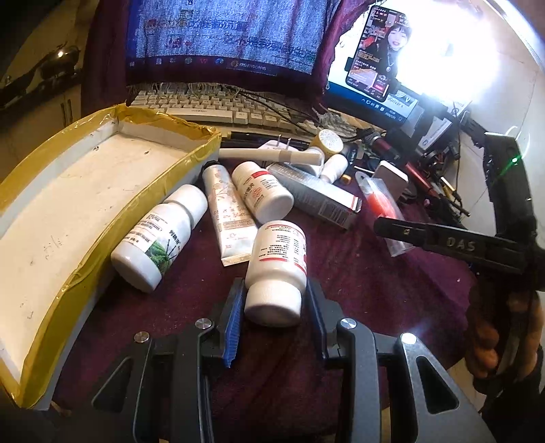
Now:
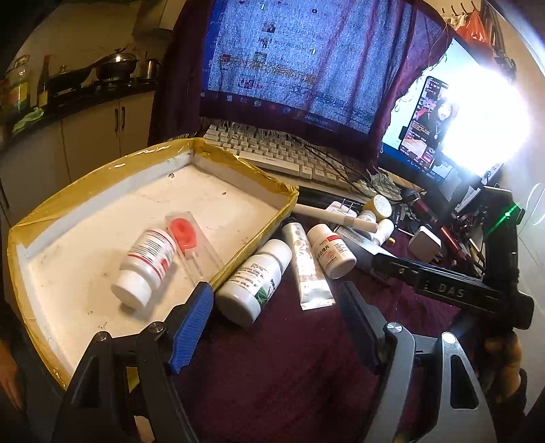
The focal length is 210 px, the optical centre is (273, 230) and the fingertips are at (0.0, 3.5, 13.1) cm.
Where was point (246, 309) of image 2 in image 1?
[137, 271]
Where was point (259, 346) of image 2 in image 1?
[169, 316]
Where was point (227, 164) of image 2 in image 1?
[148, 122]
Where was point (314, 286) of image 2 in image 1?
[239, 235]
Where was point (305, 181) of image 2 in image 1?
[240, 127]
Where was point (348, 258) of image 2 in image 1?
[280, 195]
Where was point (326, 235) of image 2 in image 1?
[251, 172]
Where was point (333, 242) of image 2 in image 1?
[259, 178]
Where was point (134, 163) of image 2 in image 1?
[57, 144]
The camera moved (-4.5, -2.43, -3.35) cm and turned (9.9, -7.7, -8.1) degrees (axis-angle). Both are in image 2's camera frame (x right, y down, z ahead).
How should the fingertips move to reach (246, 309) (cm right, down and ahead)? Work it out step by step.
Match in image 1: (137, 271)
Lens distortion: too large to triangulate
Depth by eye ≈ 13.1 cm
Right of the camera ≈ -1.8 cm
Down from the camera ≈ 5.2 cm
From the fingertips = (right, down, depth) - fingertips = (-1.8, 5.2, 13.1) - (0.0, 3.5, 13.1) = (-1.8, 1.7, 0.0) cm
If I closed now, would that point be between the fingertips? maybe
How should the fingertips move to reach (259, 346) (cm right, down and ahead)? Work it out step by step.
Match in image 1: (169, 316)
Lens distortion: too large to triangulate
Depth by eye ≈ 14.0 cm
Right of the camera ≈ -1.1 cm
Down from the camera ≈ 8.7 cm
From the fingertips = (right, down, depth) - fingertips = (-1.1, 8.7, 14.0) - (0.0, 3.5, 13.1) = (-1.1, 5.2, 0.9) cm
If I closed now, would that point be between the fingertips? no
